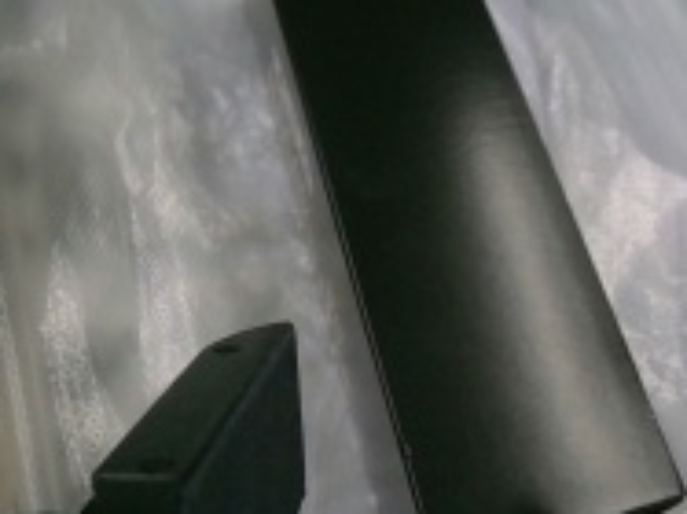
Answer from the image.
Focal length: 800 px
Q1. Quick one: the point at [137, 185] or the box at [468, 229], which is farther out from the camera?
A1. point at [137, 185]

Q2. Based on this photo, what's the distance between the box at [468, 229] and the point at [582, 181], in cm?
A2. 6.2

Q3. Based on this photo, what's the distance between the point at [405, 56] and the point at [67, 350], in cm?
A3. 9.3

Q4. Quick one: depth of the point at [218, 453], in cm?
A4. 7.4

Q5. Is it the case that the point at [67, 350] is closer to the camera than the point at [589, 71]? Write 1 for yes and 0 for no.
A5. 1

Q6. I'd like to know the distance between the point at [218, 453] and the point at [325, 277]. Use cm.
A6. 13.5

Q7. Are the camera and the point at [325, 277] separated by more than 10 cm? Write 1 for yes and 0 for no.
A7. 1

